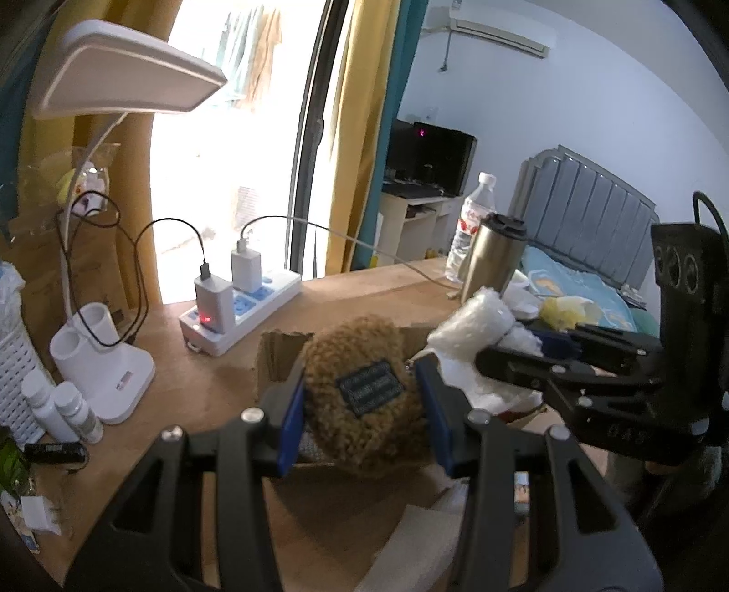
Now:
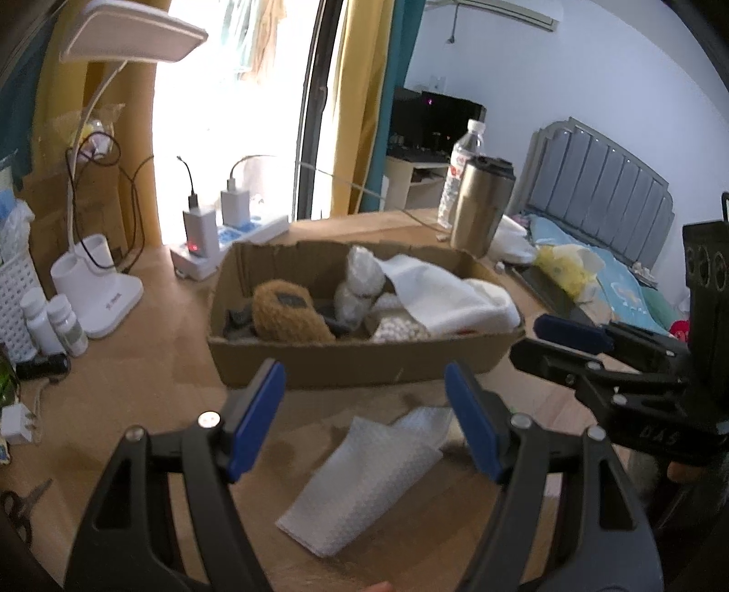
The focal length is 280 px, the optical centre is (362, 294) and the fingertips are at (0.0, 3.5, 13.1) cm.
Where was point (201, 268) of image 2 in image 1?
[219, 345]
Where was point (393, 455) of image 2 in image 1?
[445, 533]
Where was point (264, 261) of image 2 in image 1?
[294, 348]
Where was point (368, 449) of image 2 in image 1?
[422, 531]
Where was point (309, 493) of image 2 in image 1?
[374, 573]
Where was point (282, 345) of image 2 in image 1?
[344, 461]
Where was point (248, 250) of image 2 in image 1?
[278, 339]
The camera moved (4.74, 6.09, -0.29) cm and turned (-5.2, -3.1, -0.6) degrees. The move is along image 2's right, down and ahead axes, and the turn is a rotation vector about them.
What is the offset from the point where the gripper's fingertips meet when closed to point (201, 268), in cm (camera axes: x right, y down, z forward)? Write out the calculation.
Same point in image 1: (219, 345)
Lens distortion: too large to triangulate
Depth: about 29.7 cm
Right of the camera: about -19.5 cm
Down from the camera: about -3.1 cm
From the fingertips = (right, down, depth) - fingertips = (-19.5, -3.1, 29.7) - (0.0, 3.5, 13.1) = (-19.5, -6.6, 16.6) cm
Between the fingers? no
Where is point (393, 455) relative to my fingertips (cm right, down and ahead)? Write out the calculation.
Same point in image 1: (445, 533)
Lens distortion: too large to triangulate
Depth: about 15.4 cm
Right of the camera: about 1.9 cm
Down from the camera: about 10.2 cm
From the fingertips = (right, down, depth) - fingertips = (1.9, 10.2, 15.4) - (0.0, 3.5, 13.1) = (1.9, 6.7, 2.3) cm
Between the fingers? no
